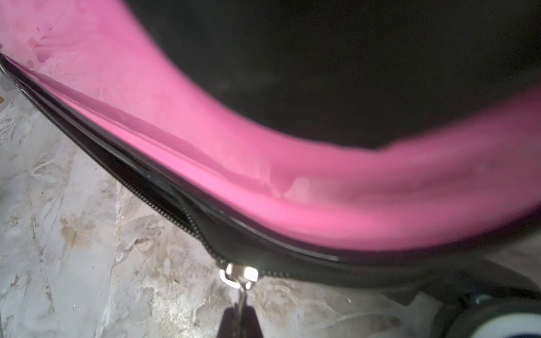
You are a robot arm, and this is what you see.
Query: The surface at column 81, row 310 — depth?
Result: That's 21.0 cm.
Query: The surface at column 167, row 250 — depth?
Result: That's 21.1 cm.
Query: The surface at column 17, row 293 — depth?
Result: That's 23.8 cm.
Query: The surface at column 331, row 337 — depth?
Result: That's 15.8 cm.
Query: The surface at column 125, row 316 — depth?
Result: That's 19.7 cm.
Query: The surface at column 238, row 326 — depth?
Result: That's 8.1 cm.
